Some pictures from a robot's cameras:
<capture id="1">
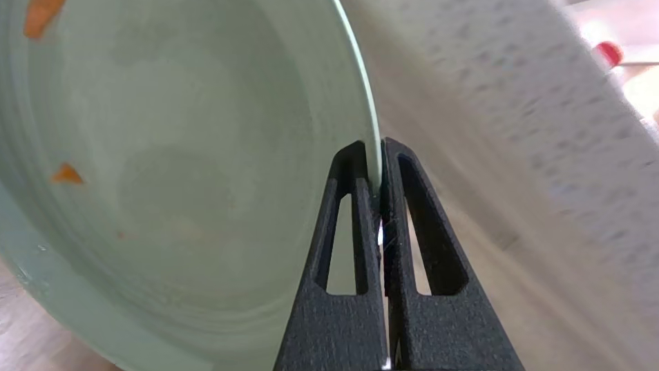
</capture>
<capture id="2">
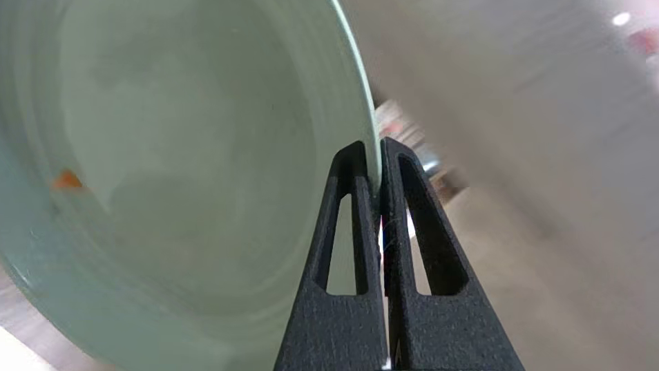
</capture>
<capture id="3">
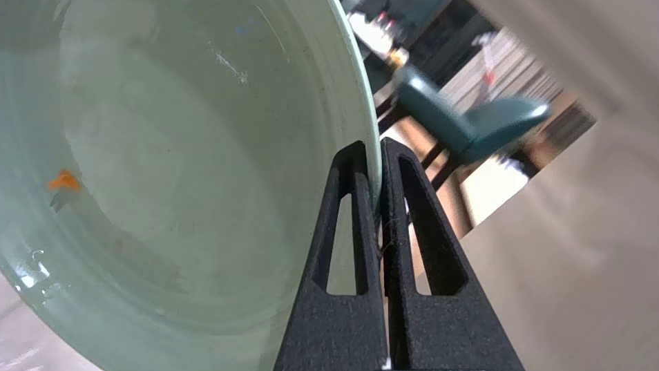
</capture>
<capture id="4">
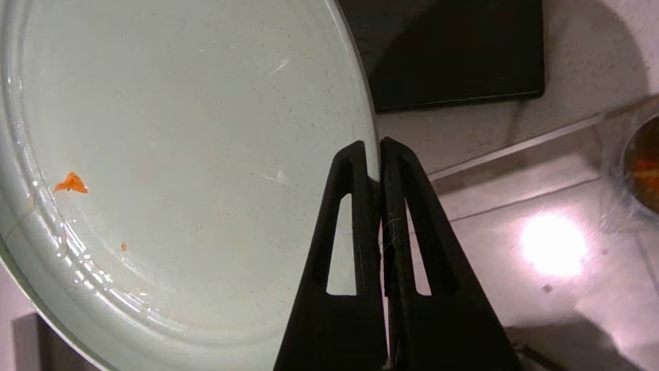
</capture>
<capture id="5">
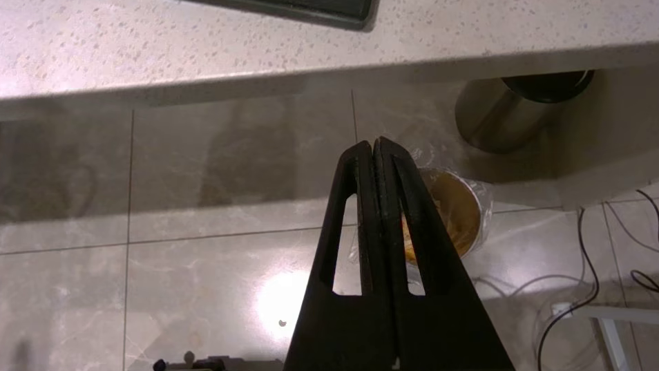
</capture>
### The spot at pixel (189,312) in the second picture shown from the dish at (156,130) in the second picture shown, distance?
The direct distance between the spot at pixel (189,312) in the second picture shown and the dish at (156,130) in the second picture shown works out to 0.086 m.

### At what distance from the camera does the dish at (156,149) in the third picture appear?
Along the camera's viewing axis, the dish at (156,149) in the third picture is 0.195 m out.

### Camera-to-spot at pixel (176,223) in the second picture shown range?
The distance between the camera and the spot at pixel (176,223) in the second picture shown comes out to 0.208 m.

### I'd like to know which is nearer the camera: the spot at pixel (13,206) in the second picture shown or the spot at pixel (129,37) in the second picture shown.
From the camera's viewpoint, the closer of the spot at pixel (13,206) in the second picture shown and the spot at pixel (129,37) in the second picture shown is the spot at pixel (129,37) in the second picture shown.

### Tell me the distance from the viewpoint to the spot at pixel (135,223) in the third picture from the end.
The z-distance from the camera to the spot at pixel (135,223) in the third picture from the end is 0.214 m.

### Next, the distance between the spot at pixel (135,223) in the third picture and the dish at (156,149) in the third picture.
distance from the spot at pixel (135,223) in the third picture to the dish at (156,149) in the third picture is roughly 0.043 m

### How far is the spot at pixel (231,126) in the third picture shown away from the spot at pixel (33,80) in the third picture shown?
The direct distance between the spot at pixel (231,126) in the third picture shown and the spot at pixel (33,80) in the third picture shown works out to 0.103 m.

